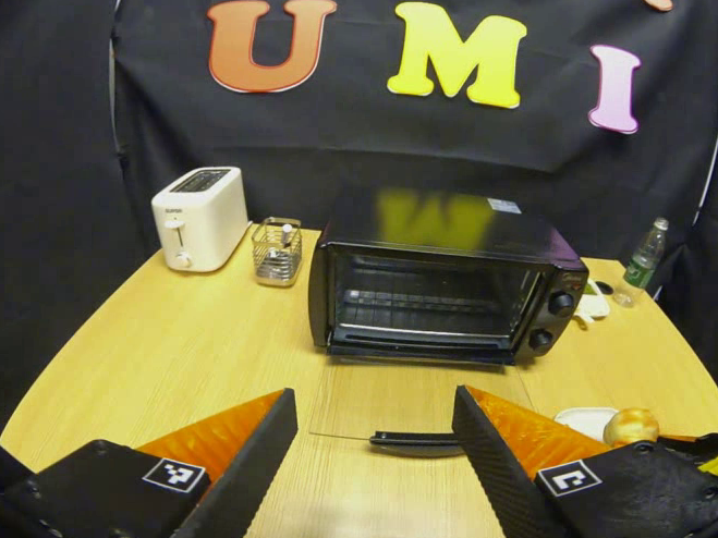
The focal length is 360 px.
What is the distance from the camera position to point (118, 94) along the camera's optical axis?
23.87 inches

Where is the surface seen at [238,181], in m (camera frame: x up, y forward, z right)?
(0.197, 0.655, -0.248)

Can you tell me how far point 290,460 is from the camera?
0.317 metres

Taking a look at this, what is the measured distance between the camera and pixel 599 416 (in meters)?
0.339

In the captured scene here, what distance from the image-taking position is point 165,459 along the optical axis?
7.5 cm

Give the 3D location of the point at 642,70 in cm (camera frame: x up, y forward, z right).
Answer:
(58.1, 52.6, 72.9)

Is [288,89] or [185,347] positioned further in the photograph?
[288,89]

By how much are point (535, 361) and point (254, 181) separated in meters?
0.732

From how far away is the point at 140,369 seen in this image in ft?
1.286

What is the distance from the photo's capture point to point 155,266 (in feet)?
1.964

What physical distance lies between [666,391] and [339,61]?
39.02 inches

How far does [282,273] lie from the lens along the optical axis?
57.8 cm

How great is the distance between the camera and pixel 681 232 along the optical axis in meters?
0.712

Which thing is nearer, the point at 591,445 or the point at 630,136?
the point at 591,445

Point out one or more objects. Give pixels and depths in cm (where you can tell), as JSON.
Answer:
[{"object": "bun", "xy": [631, 425]}, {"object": "black electric oven", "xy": [442, 291]}, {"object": "white toaster", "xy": [201, 217], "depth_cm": 52.9}, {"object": "small wire rack", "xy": [277, 251]}]

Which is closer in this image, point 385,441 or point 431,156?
point 385,441

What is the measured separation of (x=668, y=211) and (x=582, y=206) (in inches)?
12.31

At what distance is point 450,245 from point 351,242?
0.351 ft
